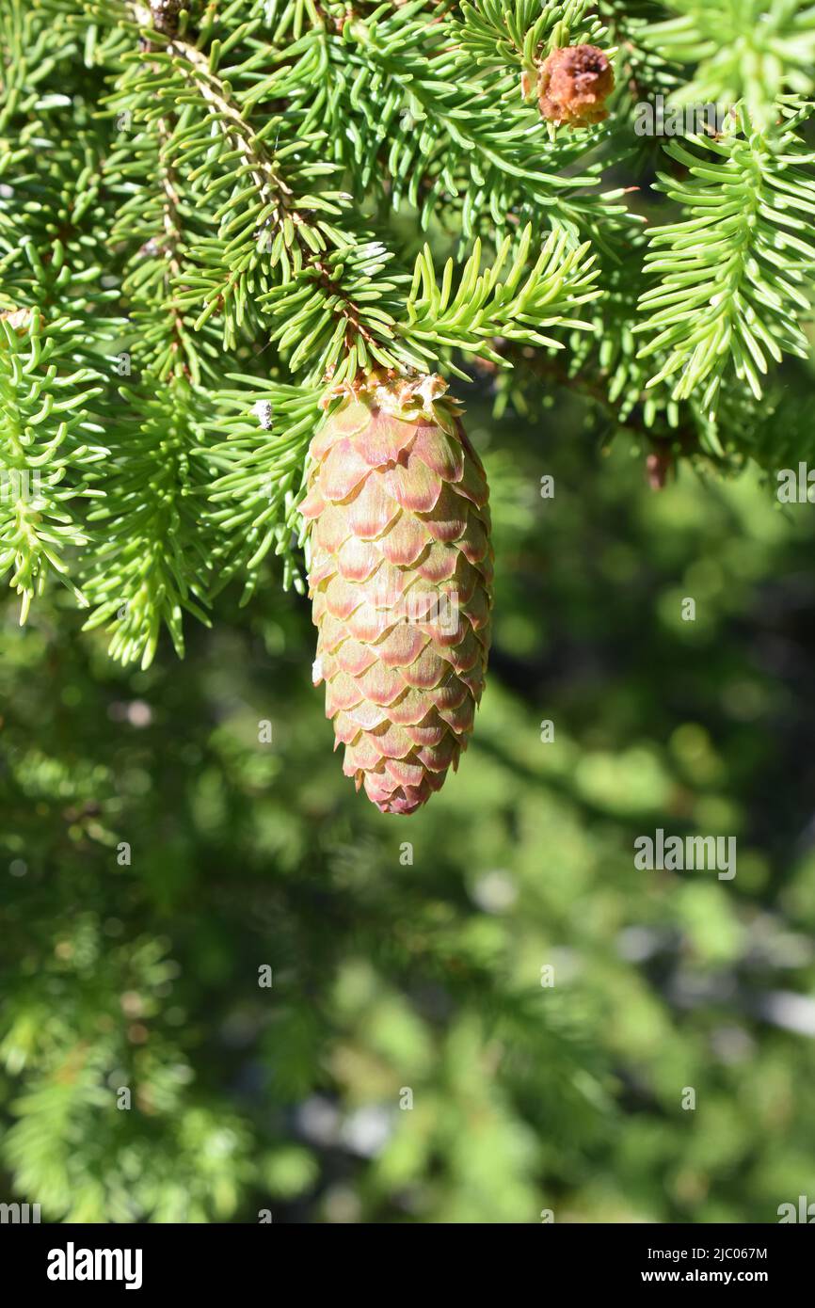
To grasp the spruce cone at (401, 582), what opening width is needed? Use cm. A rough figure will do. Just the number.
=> 3
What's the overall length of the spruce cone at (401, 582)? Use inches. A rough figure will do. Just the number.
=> 3
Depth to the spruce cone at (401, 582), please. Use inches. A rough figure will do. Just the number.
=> 9
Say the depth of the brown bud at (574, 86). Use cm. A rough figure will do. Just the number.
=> 21
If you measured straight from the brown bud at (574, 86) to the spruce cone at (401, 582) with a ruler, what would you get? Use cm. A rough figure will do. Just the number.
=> 8
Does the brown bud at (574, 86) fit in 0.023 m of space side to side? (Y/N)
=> Y
